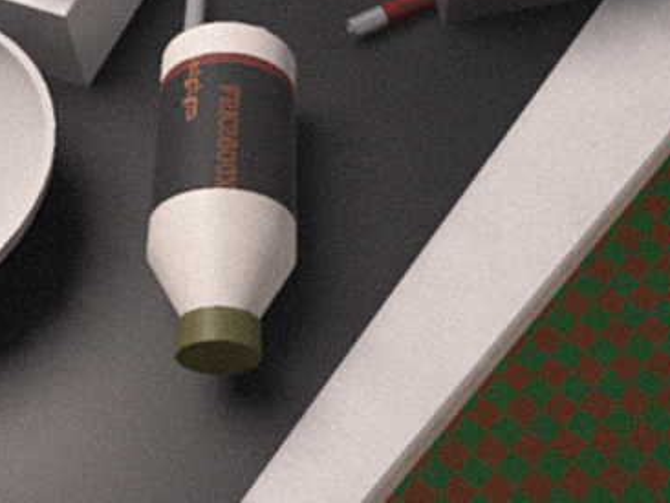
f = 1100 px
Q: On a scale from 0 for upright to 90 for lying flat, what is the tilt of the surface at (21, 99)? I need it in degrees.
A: 35°
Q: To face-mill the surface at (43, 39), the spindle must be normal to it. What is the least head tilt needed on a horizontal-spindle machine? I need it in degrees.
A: 0°
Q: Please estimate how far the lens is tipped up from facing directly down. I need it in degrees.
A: 29°
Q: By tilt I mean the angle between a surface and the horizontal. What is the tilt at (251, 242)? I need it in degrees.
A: 42°
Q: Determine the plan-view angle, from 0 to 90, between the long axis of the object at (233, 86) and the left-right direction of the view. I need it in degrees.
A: 89°
